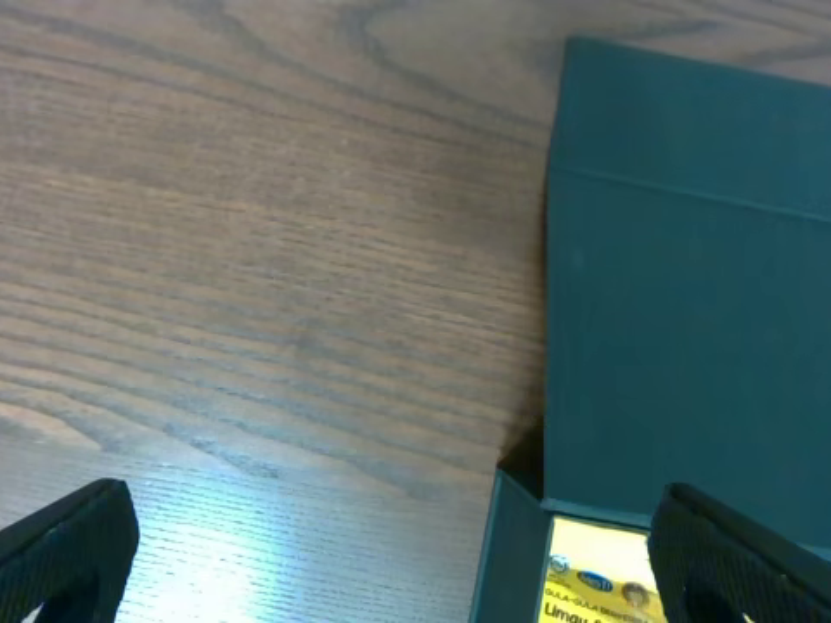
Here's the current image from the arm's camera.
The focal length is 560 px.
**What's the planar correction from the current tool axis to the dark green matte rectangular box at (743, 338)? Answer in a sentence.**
In the gripper frame, pointing the fingers straight at the dark green matte rectangular box at (743, 338) calls for a shift of 6.7 in to the right and 2.2 in down.

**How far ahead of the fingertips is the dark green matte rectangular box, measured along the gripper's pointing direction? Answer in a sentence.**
Along the tool axis, the dark green matte rectangular box sits beyond the tool tip by 6.4 in.

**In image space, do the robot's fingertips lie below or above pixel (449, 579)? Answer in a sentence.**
In the picture, the robot's fingertips are above pixel (449, 579).

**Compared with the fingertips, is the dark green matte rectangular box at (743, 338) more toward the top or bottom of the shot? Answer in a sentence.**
The dark green matte rectangular box at (743, 338) is closer to the top edge than the fingertips.

